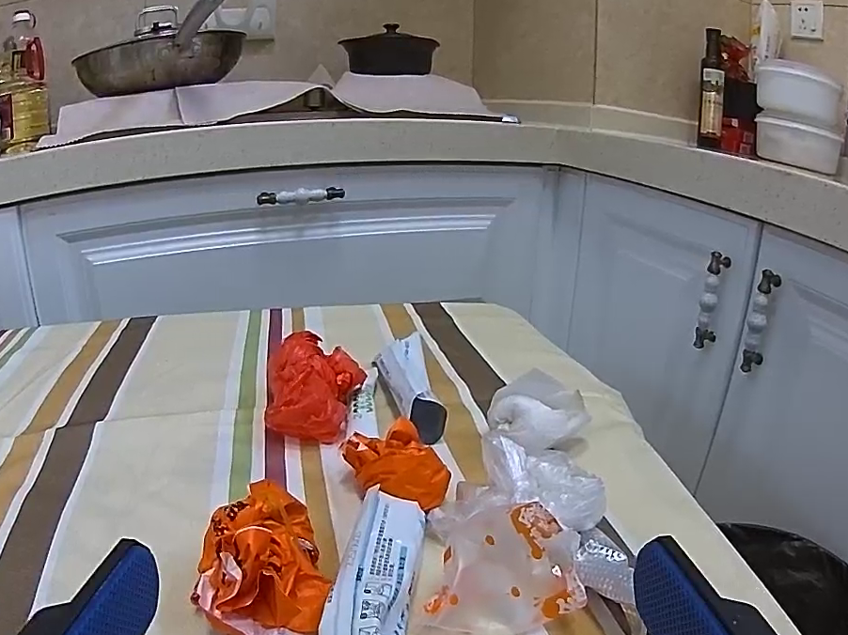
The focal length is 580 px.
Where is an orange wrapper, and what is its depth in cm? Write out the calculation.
Pixel: (398, 465)
Endpoints: (374, 487), (426, 446)
Apparent span = √((426 - 374)² + (487 - 446)²) = 66 px
Actual span ≈ 3.1 cm
Depth = focal length · actual span / apparent span = 580 · 3.1 / 66 = 27.2 cm
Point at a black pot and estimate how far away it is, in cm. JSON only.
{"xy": [383, 54], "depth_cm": 92.5}
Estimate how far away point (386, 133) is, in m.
0.729
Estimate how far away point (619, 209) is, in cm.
74.4
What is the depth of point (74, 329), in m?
0.512
